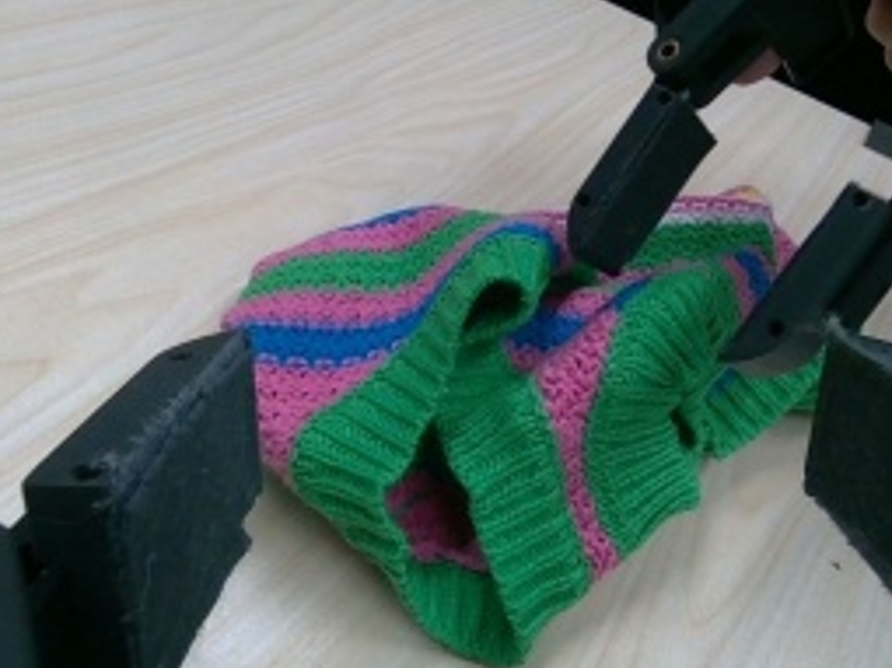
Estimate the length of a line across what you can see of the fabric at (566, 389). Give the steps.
True size ≈ 10.7 cm
Endpoints: (404, 209), (675, 511)
Size in pixels = √((675 - 404)² + (511 - 209)²) = 406 px
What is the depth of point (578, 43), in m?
0.45
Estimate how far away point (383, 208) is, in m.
0.28
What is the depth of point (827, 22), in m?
0.18
